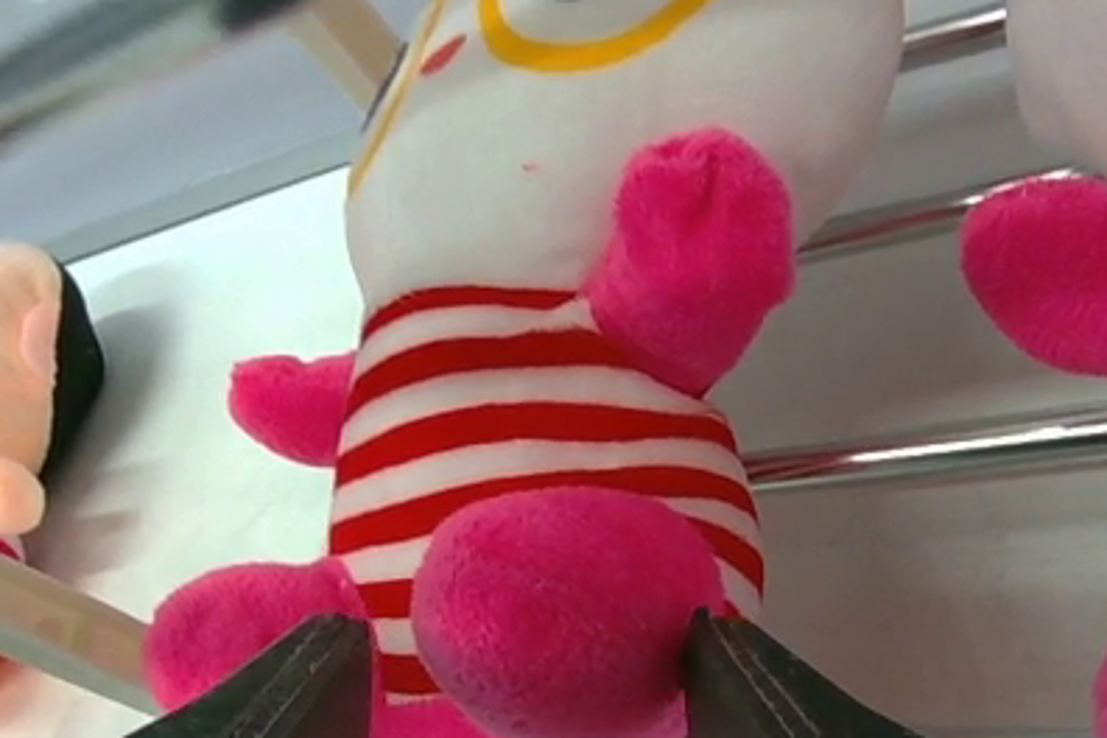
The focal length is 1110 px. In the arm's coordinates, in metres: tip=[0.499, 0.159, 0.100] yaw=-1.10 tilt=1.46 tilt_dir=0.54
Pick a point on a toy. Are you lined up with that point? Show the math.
Toy: pixel (635, 99)
Spot straight below the gripper: (506, 624)
Gap right in the image ~ 0.029 m
Gap up in the image ~ 0.082 m
Image right, in the arm's axes = (cos(yaw), sin(yaw)) = (cos(-1.10), sin(-1.10)) = (0.454, -0.891)
Image up, in the arm's axes = (-sin(yaw), cos(yaw)) = (0.891, 0.454)
Move = gap right * image right + gap up * image up = 0.029 * (0.454, -0.891) + 0.082 * (0.891, 0.454) = (0.086, 0.011) m
Goal = tip + move = (0.499, 0.159) + (0.086, 0.011) = (0.585, 0.170) m
Distance to move = sqrt(0.086**2 + 0.011**2) = 0.087 m
Lined up (within 0.02 m)? 0.087 >= 0.02, so no
